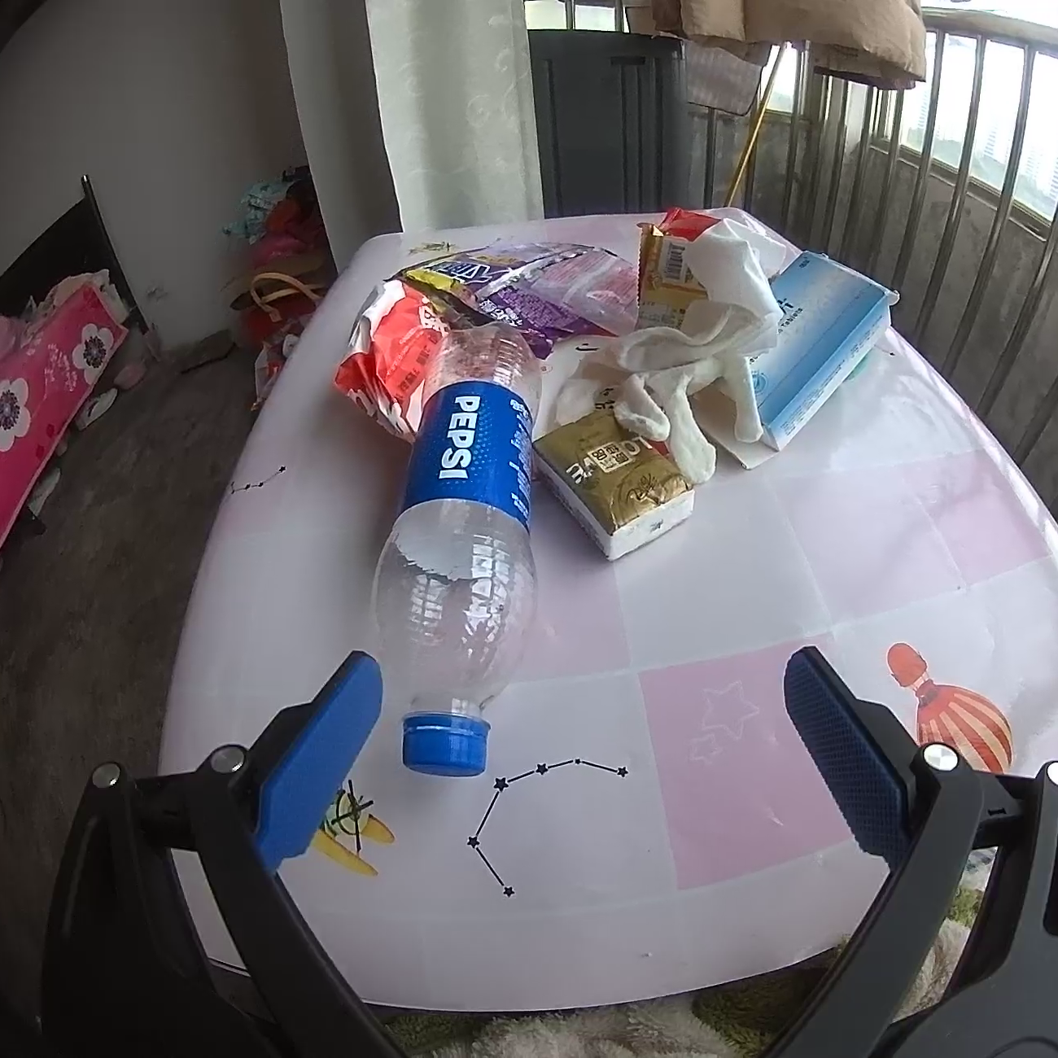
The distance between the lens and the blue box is 25.8 centimeters.
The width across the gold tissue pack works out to 5.3 centimeters.
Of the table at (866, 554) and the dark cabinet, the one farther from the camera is the dark cabinet.
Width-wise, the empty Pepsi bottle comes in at 5.8 centimeters.
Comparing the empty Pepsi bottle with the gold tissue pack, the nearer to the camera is the empty Pepsi bottle.
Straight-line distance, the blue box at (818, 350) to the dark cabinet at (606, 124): 90.6 centimeters.
